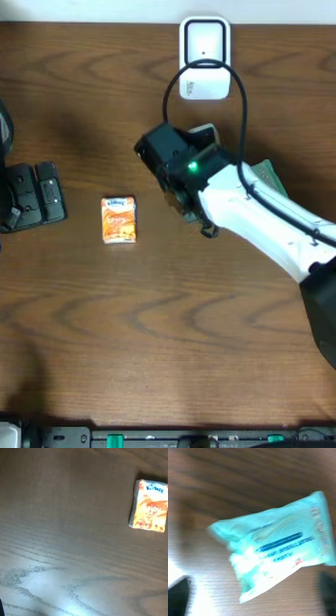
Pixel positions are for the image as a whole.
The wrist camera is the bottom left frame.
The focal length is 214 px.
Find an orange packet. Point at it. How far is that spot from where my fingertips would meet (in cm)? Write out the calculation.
Where the fingertips would meet: at (101, 610), depth ≈ 9.5 cm
Orange packet: at (151, 505), depth ≈ 31.2 cm
Forward = object depth − fingertip depth = 31.2 − 9.5 = 21.7 cm
Right of the fingertips ≈ 7.2 cm
Down from the fingertips ≈ -7.7 cm
Straight-line distance = √(forward² + right² + down²) = √(21.7² + 7.2² + (-7.7)²) = 24.1 cm
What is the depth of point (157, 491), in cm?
31.0
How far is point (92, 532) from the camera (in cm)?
33.4
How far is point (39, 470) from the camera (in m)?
0.31
